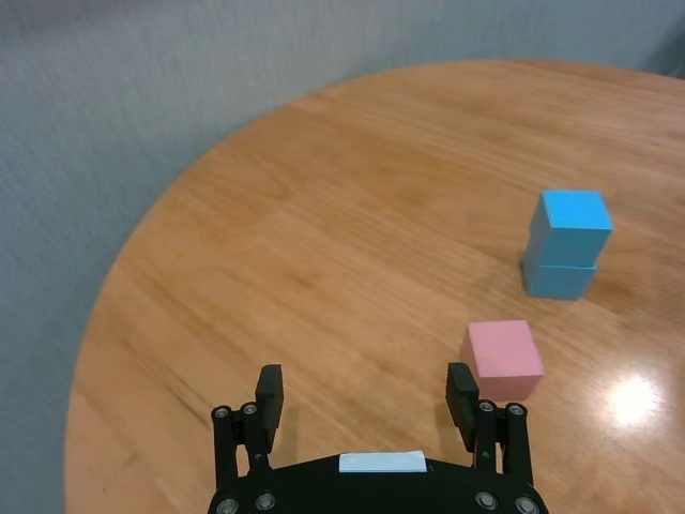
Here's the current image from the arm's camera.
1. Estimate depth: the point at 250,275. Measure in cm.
The point at 250,275 sits about 28.6 cm away.
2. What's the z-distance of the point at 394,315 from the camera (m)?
The camera is 0.255 m from the point at 394,315.
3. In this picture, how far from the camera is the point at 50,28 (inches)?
The point at 50,28 sits about 11.2 in away.
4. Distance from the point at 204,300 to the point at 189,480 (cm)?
Estimated: 10.9 cm.
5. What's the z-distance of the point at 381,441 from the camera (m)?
Depth: 0.208 m.
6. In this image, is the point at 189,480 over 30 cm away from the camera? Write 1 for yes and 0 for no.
0
